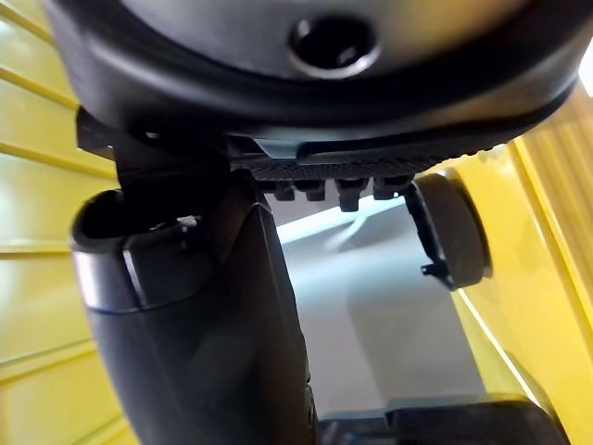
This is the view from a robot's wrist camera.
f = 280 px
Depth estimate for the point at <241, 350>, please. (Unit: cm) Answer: 6.1 cm
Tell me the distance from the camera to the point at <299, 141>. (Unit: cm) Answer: 6.1 cm
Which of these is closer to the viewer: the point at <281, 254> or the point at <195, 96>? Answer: The point at <195, 96>
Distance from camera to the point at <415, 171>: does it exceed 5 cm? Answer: Yes
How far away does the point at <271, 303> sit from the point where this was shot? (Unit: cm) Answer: 7.2 cm
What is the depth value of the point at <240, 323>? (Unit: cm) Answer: 6.1 cm
